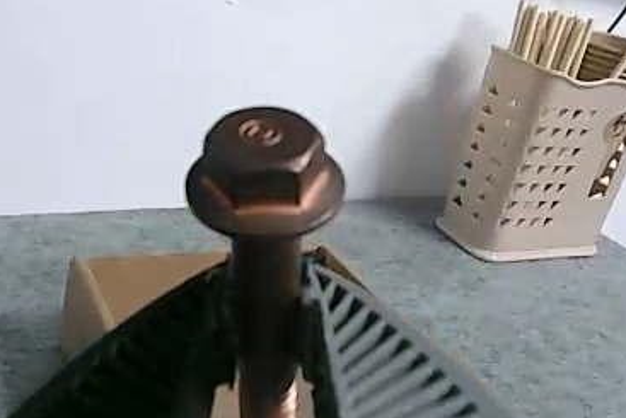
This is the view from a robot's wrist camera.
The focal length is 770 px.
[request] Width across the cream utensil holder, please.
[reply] roughly 14.5 cm
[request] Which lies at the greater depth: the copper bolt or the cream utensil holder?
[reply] the cream utensil holder
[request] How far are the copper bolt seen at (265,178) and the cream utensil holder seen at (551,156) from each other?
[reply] roughly 56.8 cm
